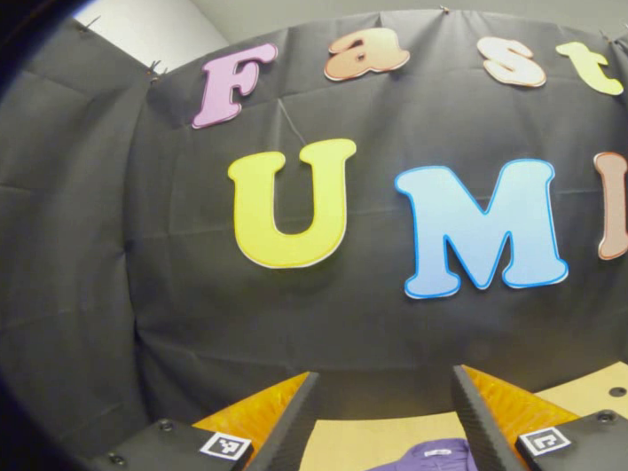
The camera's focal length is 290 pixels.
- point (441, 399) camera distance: 75 cm
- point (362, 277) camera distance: 85 cm
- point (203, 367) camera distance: 108 cm
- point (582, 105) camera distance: 65 cm
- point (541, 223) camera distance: 67 cm
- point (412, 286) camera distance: 77 cm
